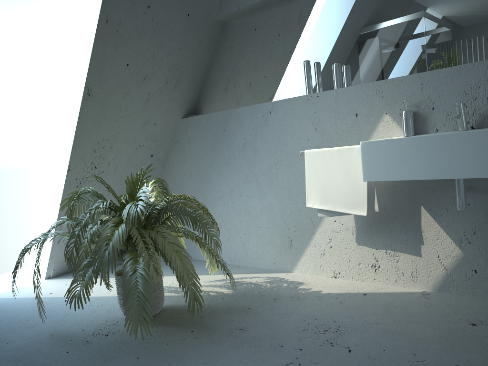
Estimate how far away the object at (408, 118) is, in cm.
232.1
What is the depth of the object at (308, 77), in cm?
280.0
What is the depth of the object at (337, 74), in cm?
266.3
